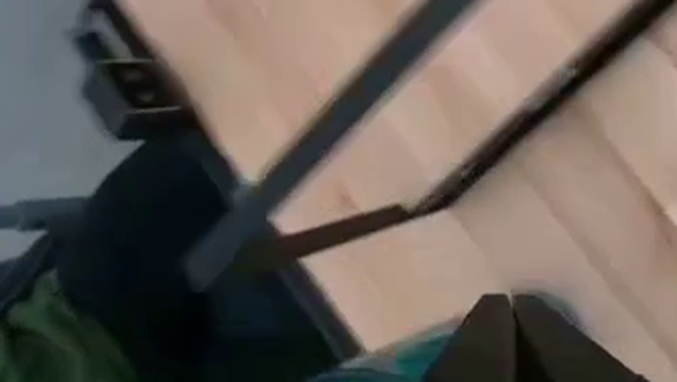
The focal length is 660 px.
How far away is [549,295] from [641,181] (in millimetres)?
77

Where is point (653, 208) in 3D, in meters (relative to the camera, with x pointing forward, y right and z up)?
(0.296, 0.151, -0.008)

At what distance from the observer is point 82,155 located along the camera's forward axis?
1826mm

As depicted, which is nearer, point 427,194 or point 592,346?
point 592,346

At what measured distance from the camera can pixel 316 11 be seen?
36.9 cm

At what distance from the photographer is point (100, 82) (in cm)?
43.8

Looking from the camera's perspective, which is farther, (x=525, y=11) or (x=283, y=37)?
(x=283, y=37)

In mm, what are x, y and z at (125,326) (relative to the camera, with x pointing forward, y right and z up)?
(798, -237, -154)

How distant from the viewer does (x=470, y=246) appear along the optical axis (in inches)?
14.01

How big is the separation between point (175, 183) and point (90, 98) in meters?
0.31

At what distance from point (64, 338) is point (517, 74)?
659 mm

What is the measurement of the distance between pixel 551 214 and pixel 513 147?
1.59 inches

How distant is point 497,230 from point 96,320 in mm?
604

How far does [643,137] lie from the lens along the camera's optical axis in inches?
11.63

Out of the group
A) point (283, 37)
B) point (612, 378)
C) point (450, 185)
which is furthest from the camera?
point (283, 37)

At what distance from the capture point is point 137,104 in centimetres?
43.6

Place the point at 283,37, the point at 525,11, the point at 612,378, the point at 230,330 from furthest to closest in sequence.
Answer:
the point at 230,330 → the point at 283,37 → the point at 525,11 → the point at 612,378

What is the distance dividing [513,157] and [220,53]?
20.9 cm

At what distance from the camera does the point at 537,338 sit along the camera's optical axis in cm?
8.3

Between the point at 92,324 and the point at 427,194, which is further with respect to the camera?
the point at 92,324

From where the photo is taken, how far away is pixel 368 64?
172 millimetres

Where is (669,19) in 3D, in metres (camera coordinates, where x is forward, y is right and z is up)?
(0.283, 0.152, 0.080)

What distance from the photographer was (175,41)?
1.533 ft
